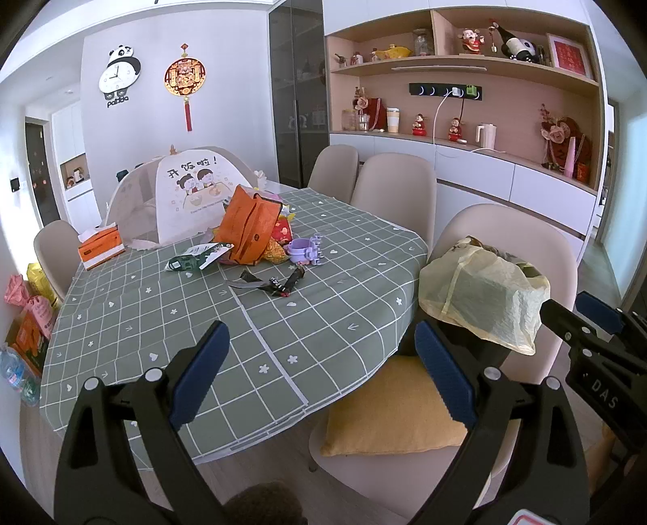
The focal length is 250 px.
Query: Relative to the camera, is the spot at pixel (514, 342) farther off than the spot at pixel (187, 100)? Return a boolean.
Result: false
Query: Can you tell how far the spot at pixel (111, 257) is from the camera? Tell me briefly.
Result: Depth: 55.7 centimeters.
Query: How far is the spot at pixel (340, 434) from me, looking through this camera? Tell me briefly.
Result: 40.3 centimeters, roughly.
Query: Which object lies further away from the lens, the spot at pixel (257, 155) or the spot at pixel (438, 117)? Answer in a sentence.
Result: The spot at pixel (257, 155), it's more distant.
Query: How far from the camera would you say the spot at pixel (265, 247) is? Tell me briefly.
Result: Maybe 47.0 centimeters.
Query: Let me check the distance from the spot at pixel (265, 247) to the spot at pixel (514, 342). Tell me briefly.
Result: ~48.4 centimeters
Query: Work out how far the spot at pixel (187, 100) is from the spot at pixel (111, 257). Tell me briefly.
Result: Somewhere around 178.7 centimeters.
